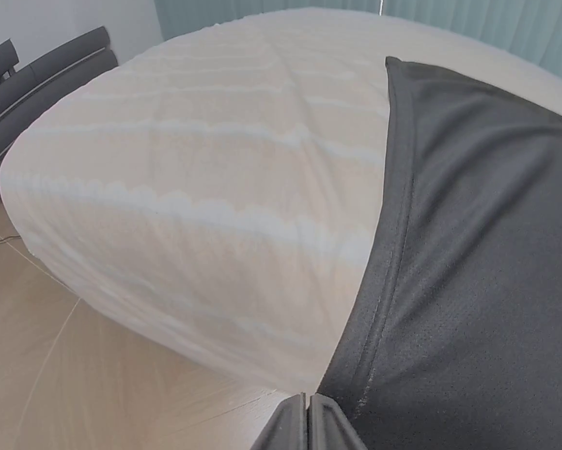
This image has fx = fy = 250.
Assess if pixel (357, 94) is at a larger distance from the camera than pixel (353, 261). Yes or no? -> yes
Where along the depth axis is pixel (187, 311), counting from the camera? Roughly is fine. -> roughly 19 centimeters
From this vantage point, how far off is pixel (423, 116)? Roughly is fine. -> roughly 18 centimeters
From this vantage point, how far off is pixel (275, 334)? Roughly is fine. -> roughly 16 centimeters
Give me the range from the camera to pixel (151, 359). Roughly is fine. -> roughly 48 centimeters
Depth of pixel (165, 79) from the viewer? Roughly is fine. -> roughly 31 centimeters
